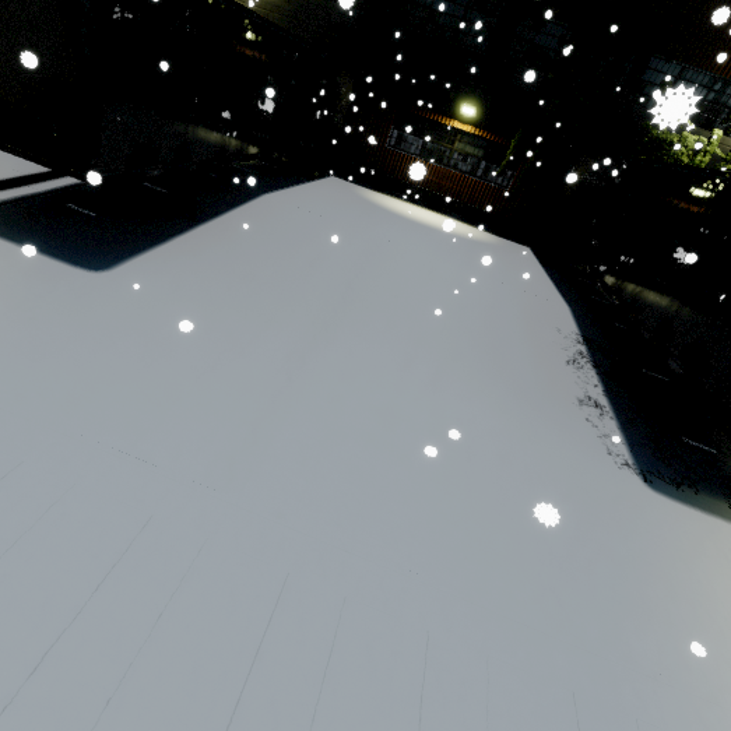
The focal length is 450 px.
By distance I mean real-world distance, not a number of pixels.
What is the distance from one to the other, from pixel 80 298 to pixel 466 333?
23.3 feet

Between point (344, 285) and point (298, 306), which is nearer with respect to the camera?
point (298, 306)

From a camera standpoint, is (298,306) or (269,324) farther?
(298,306)

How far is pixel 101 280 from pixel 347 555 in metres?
5.86

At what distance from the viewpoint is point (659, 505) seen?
6.80 m

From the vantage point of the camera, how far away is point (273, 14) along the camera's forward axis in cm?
1792

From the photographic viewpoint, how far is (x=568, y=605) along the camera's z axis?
4.82 meters

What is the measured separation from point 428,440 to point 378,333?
2.75m

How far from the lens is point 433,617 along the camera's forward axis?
4.21 metres

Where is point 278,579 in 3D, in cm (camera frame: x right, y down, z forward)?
(-81, 198, 400)

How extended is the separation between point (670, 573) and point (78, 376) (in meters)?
7.69

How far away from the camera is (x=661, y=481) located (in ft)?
24.0

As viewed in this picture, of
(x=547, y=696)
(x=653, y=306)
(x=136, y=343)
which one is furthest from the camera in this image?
(x=653, y=306)

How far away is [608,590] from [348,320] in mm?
5661

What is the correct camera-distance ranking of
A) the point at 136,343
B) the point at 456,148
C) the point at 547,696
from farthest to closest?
the point at 456,148 → the point at 136,343 → the point at 547,696

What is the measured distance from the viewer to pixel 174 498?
4315 mm

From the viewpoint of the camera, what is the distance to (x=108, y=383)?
208 inches

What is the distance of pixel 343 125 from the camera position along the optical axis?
63.1 feet

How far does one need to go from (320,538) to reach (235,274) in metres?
5.79

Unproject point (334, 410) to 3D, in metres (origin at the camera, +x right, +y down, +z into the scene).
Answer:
(-0.44, 0.64, 6.23)

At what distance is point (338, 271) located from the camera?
10.2m

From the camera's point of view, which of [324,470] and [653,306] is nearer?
[324,470]

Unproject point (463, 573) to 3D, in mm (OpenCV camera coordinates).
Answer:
(1025, 2212, 4712)
